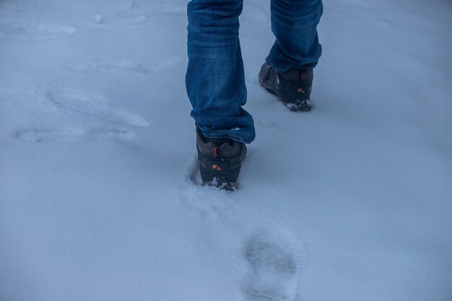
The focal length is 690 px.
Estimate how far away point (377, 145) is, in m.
1.41
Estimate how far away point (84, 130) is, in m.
1.36
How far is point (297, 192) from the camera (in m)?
1.27
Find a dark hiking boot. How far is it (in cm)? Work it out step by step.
Location: (219, 161)
Opposite edges: (197, 128), (232, 190)
Apparent size = sqrt((232 - 197)^2 + (190 - 128)^2) = 71 px
Physical size: about 13.0 cm
Depth = focal length * physical size / apparent size = 690 * 13.0 / 71 = 126.3 cm
